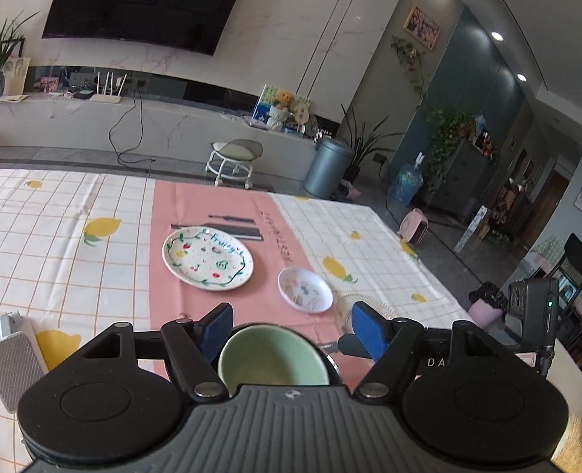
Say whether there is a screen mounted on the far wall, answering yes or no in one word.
Yes
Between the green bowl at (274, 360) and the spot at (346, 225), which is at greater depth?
the spot at (346, 225)
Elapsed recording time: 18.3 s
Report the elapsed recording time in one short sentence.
The elapsed recording time is 18.3 s.
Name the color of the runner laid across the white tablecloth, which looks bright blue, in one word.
Pink
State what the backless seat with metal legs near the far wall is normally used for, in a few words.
Sitting on
